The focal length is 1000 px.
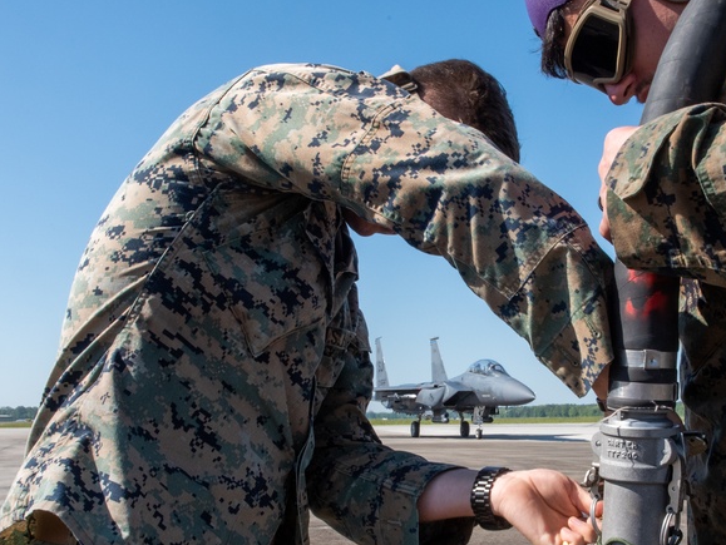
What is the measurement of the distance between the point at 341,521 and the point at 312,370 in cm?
40

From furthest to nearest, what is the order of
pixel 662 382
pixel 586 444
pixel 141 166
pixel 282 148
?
pixel 586 444
pixel 141 166
pixel 282 148
pixel 662 382

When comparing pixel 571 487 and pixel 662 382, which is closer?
pixel 662 382

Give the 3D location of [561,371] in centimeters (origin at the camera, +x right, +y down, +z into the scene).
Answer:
(29, 15, 146)

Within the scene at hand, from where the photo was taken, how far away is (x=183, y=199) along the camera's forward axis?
192 centimetres

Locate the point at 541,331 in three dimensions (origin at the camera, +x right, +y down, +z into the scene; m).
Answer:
(0.26, 0.09, 1.46)

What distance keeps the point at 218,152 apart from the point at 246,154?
0.07 meters

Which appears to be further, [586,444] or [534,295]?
[586,444]

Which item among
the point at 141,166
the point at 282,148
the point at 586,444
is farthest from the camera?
the point at 586,444

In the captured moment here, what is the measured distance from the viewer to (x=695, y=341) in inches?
60.7

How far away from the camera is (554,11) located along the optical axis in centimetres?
184

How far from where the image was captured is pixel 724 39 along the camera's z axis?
4.69 feet

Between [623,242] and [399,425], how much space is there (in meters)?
77.2

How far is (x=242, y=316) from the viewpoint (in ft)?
6.21

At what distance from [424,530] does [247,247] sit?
699 mm

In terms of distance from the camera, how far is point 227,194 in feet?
6.29

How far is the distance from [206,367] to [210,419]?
95 millimetres

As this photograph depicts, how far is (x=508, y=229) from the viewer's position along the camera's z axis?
1469 mm

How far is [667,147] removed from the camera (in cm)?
127

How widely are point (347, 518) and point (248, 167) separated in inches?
32.2

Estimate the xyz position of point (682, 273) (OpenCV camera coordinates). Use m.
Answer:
(0.42, 0.00, 1.30)

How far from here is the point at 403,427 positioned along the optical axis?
68.1 m
